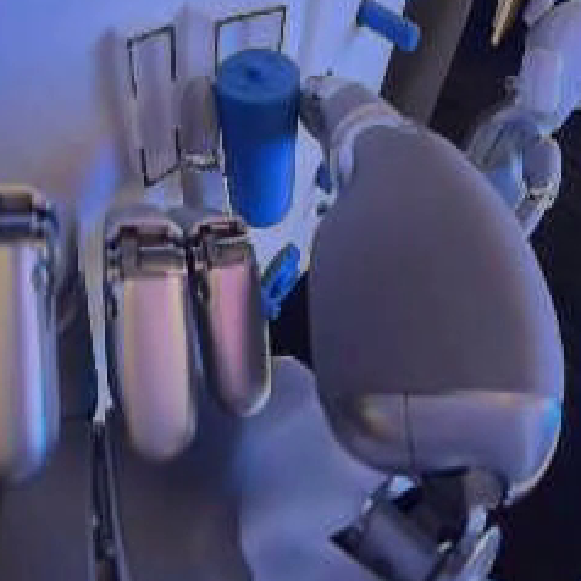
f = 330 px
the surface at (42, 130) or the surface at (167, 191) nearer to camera surface at (42, 130)
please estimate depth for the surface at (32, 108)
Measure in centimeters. 8.1
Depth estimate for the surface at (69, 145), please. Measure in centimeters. 10.0
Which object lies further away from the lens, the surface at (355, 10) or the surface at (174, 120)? surface at (355, 10)
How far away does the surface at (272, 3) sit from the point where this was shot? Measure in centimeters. 13.4
